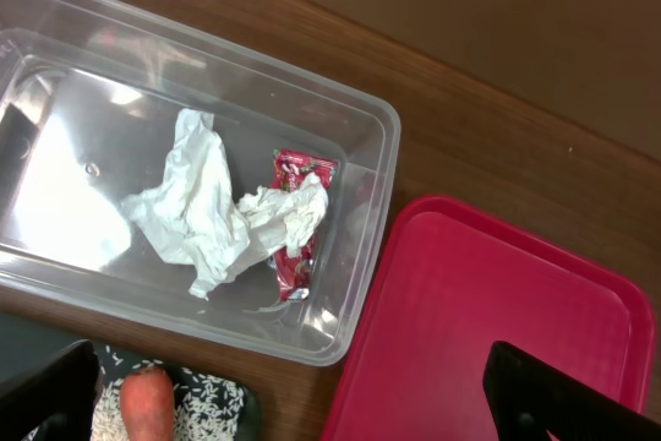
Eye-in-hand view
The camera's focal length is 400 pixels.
What lateral offset separates the white tissue at 212,234 from the gripper's fingertips? A rough figure will do. Tell me briefly.

63 mm to the left.

Can you tell me the distance from the gripper's fingers to the red wrapper? A rough figure will do. Tell me briefly.

My estimate: 264 mm.

Robot, how far forward along the approach axis is the white tissue at 212,234 from your fingertips? A rough figure will do. Tell me briefly.

198 mm in the pointing direction.

